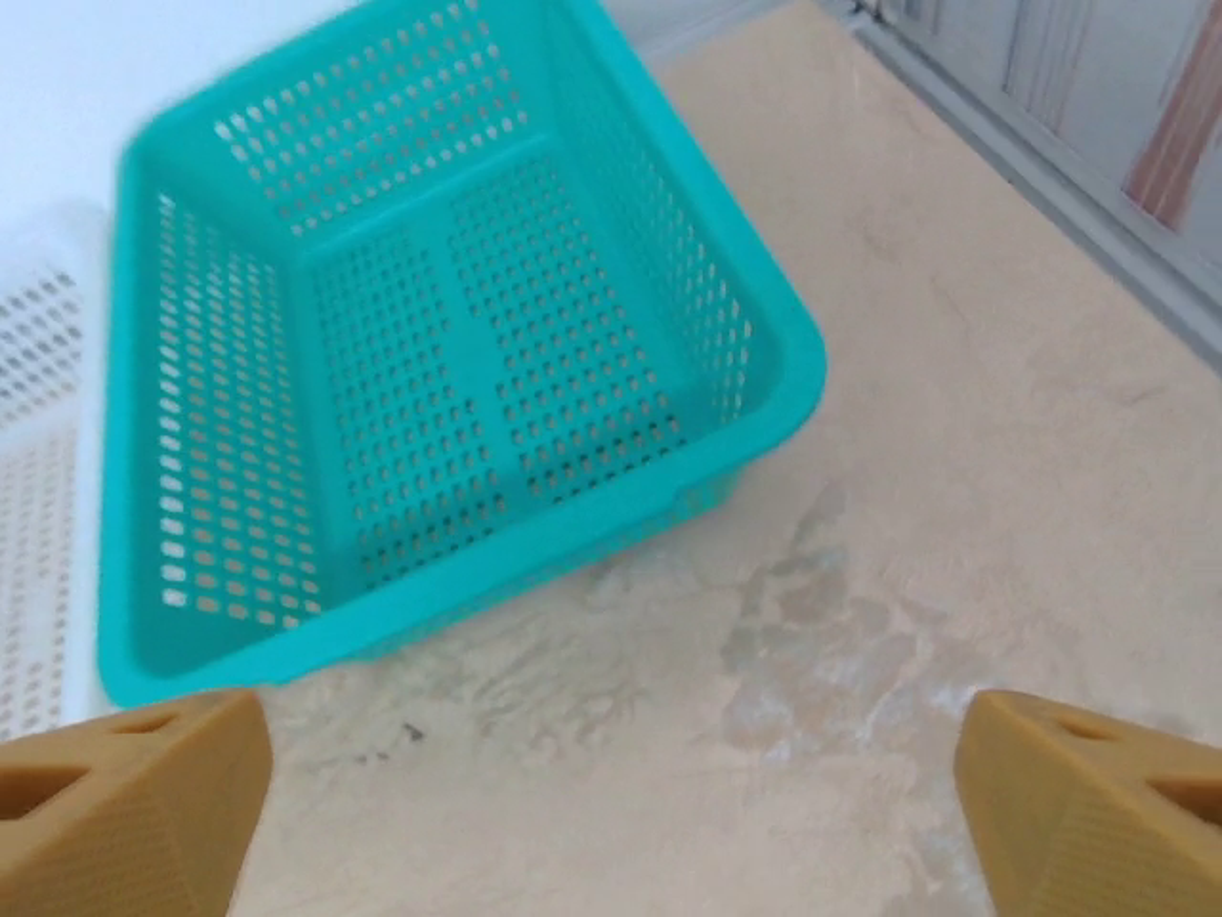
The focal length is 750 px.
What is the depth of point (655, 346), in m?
0.371
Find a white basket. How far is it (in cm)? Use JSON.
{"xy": [52, 262], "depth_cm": 41.2}
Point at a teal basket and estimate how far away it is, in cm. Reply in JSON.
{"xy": [455, 329], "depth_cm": 41.7}
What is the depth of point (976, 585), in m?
0.286
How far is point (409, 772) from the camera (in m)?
0.312
